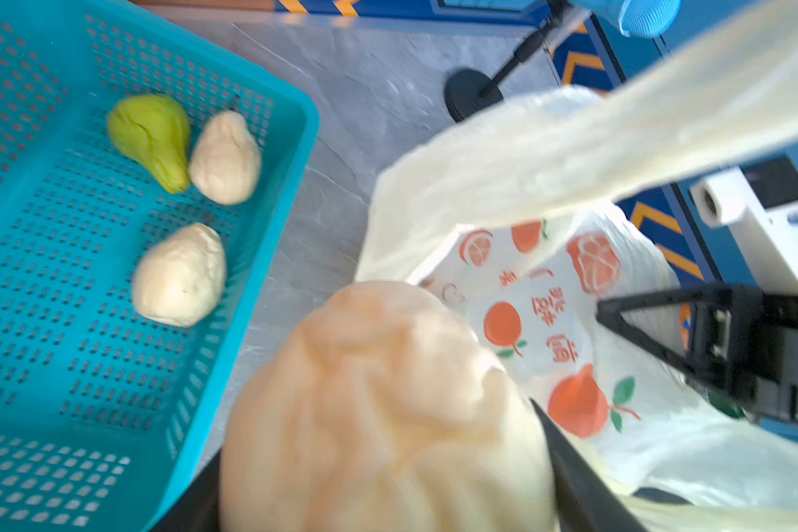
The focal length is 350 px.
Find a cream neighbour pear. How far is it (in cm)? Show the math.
Pixel: (226, 159)
Opposite edges: (212, 200), (244, 118)
Size in the image = √((244 - 212)² + (200 - 118)²) = 88 px
Real size ≈ 8.3 cm
Distance from the camera = focal length × real size / size in the image = 350 × 8.3 / 88 = 33.0 cm
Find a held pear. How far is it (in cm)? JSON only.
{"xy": [380, 373], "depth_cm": 6.9}
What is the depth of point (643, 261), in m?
0.274
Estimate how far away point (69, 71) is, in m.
0.328
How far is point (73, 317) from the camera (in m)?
0.310
